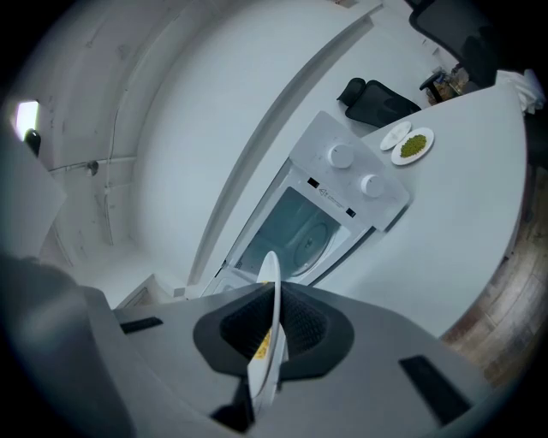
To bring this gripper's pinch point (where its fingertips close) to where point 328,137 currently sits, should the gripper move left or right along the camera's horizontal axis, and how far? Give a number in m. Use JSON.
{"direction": "right", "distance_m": 0.093}

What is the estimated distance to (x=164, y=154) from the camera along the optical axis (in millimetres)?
1168

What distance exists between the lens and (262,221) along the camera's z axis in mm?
294

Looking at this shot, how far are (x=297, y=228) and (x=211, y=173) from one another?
42.82 inches

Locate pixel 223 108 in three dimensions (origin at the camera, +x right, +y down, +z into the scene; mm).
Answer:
(-495, -1050, 954)

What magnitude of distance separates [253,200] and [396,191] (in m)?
1.281

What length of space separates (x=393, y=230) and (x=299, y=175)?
229mm

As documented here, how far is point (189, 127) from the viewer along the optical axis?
1.040 m

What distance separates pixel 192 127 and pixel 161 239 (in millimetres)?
1703

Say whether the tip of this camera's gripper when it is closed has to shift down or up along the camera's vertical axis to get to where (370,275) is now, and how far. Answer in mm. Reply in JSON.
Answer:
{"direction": "down", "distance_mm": 59}

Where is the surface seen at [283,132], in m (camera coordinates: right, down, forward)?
(0.073, -0.831, 1.102)

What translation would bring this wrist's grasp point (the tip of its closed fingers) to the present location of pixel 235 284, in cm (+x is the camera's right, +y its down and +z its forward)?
(-10.9, 13.2, 22.7)

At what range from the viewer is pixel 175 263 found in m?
1.774

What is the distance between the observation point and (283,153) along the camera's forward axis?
1.175m

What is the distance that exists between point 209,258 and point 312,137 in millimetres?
2023

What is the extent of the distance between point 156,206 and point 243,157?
145.9 centimetres

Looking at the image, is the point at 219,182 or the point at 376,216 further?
the point at 219,182

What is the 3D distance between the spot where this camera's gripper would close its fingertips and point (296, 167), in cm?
21.0

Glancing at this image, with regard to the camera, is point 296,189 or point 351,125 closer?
point 296,189

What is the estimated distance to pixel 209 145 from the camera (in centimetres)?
109.2

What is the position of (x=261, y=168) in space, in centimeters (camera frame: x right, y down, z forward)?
(-14.8, -51.3, 124.9)

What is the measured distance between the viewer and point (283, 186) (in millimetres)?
259

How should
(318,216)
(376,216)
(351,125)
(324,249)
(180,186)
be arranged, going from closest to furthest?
(376,216), (324,249), (318,216), (351,125), (180,186)

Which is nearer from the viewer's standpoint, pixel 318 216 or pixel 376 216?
pixel 376 216

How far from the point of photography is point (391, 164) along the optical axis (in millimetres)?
303

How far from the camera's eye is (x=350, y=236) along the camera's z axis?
27.8 centimetres

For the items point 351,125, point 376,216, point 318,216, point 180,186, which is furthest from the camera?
point 180,186
